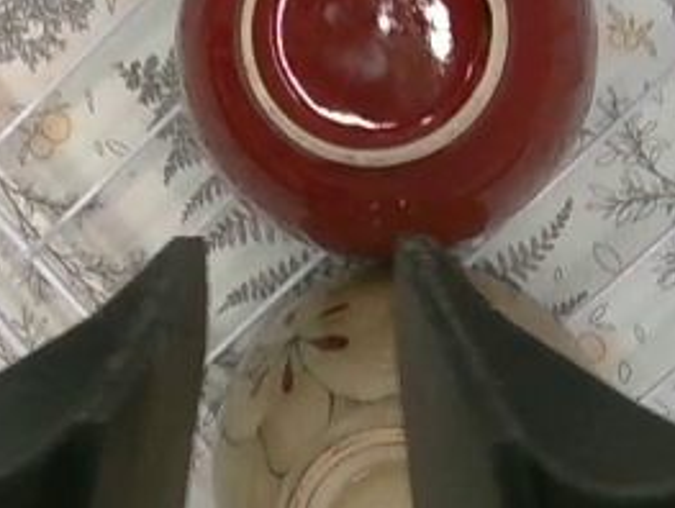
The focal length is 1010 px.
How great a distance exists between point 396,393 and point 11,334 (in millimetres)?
90

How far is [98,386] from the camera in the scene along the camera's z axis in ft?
0.297

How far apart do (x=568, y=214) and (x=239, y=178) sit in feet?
0.359

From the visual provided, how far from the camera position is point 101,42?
0.300m

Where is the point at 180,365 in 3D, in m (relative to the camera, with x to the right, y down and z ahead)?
(-0.019, 0.013, 0.122)

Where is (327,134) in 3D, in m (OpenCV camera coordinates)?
(-0.002, -0.026, 0.221)

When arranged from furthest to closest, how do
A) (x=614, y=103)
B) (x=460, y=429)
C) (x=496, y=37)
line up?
(x=614, y=103), (x=496, y=37), (x=460, y=429)

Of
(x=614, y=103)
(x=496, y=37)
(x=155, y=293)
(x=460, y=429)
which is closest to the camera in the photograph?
(x=460, y=429)

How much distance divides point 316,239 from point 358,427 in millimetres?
47

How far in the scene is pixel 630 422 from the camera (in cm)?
8.4

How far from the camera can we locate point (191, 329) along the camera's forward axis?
133 mm

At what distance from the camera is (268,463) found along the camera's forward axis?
0.801ft

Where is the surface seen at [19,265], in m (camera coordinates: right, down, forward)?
(-0.101, 0.003, 0.320)

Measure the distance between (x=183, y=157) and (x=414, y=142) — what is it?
0.113m

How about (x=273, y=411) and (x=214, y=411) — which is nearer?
(x=273, y=411)

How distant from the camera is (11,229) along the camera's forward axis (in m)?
0.304

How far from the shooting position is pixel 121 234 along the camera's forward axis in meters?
0.316

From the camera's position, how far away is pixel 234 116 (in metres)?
0.230

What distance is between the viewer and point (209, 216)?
31.3 centimetres

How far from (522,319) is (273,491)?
7.3 centimetres

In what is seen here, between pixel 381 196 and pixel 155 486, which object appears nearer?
pixel 155 486

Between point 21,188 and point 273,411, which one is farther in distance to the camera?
point 21,188
